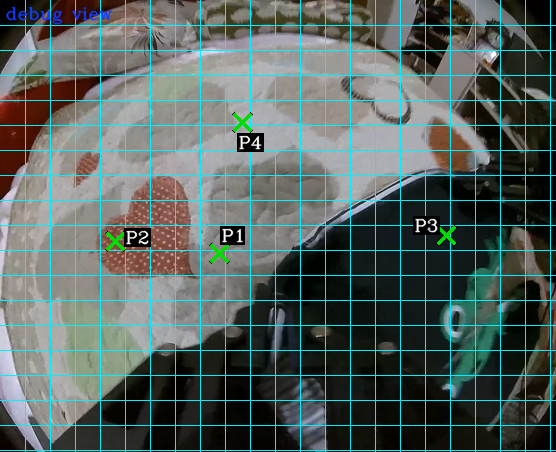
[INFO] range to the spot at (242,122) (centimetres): 18.5
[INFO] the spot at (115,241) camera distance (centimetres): 13.6
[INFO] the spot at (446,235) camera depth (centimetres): 14.8
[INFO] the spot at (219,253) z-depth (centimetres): 13.8
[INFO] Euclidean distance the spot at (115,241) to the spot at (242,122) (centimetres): 15.7
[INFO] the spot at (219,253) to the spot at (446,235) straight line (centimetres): 19.2
